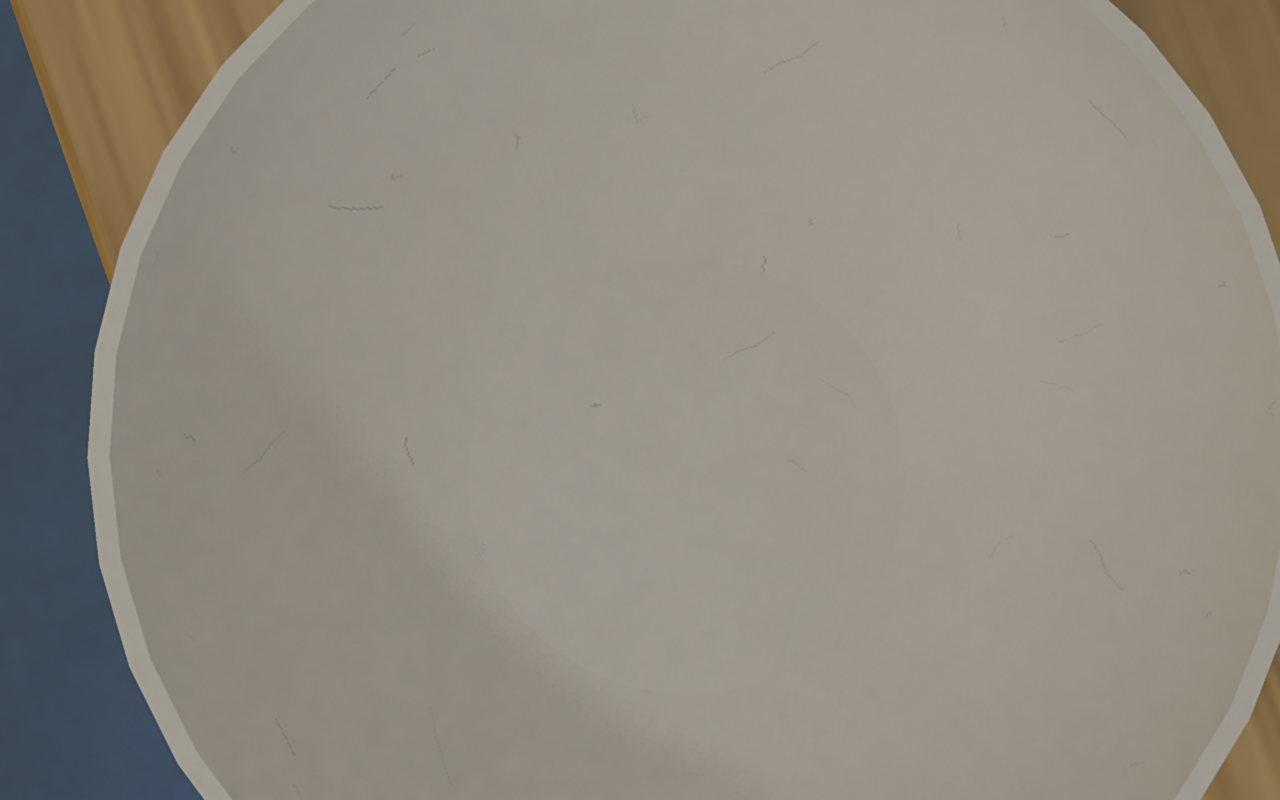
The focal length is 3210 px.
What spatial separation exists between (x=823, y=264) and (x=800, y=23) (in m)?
0.040

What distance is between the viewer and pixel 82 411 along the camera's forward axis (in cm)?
134.6

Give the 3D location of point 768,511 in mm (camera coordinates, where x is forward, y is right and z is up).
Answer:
(497, 20, -17)

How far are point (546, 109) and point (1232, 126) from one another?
0.110 m

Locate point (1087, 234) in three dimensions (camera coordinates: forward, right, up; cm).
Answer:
(48.1, 6.7, 2.5)

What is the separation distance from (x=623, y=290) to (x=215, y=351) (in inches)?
2.67

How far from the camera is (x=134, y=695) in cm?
133.2

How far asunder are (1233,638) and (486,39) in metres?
0.141

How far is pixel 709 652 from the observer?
19.46 inches

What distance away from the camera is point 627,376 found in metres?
0.499

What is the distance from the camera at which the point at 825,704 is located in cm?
49.2

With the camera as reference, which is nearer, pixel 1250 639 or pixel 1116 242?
pixel 1250 639

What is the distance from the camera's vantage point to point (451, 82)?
0.483 metres

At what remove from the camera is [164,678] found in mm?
439

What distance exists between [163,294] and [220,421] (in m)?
0.025

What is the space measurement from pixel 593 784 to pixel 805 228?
93 millimetres

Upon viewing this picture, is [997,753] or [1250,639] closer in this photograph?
[1250,639]

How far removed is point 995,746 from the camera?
0.478m

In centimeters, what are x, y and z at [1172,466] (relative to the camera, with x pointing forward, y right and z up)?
(47.3, 7.9, -1.0)

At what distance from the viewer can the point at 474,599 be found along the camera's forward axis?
493 millimetres
